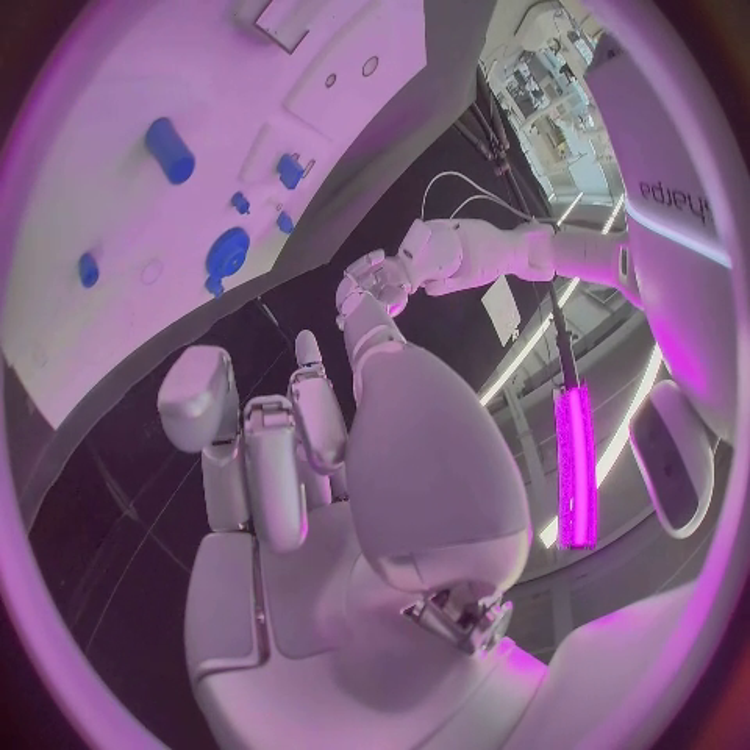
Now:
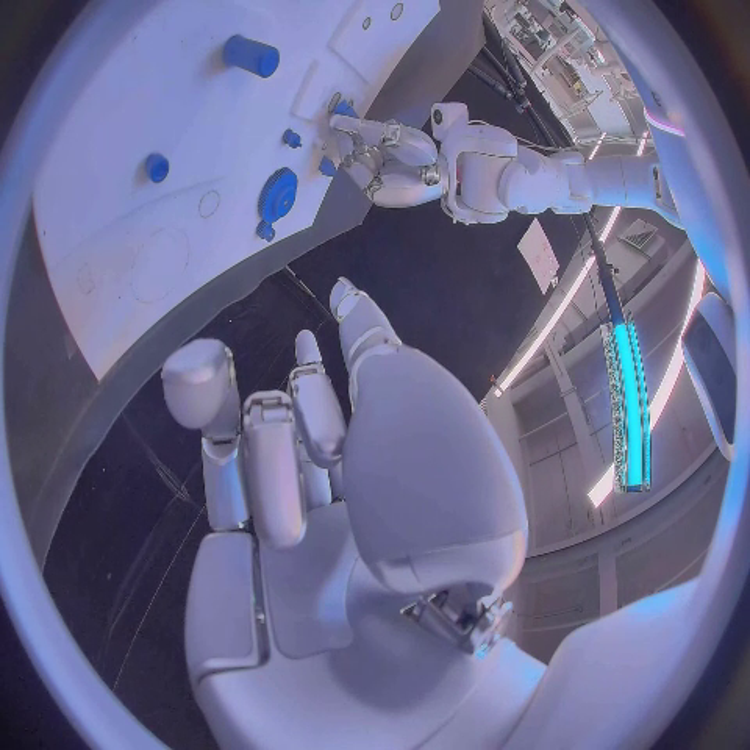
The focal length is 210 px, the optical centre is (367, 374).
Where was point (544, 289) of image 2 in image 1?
[504, 342]
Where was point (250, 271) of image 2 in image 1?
[201, 318]
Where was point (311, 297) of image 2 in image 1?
[274, 325]
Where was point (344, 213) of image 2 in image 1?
[307, 255]
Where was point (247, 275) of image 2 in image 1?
[198, 322]
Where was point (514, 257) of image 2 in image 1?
[478, 309]
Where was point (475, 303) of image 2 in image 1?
[435, 351]
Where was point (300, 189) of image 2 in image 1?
[254, 243]
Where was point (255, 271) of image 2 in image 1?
[206, 317]
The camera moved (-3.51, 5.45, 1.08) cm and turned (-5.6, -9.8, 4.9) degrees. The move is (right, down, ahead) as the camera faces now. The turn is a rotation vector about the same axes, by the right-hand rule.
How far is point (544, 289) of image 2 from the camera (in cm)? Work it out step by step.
Same point in image 1: (504, 342)
Lens distortion: too large to triangulate
Estimated depth ≈ 94.1 cm
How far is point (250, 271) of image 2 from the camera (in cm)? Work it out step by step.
Same point in image 1: (201, 318)
Lens distortion: too large to triangulate
Estimated depth ≈ 29.4 cm
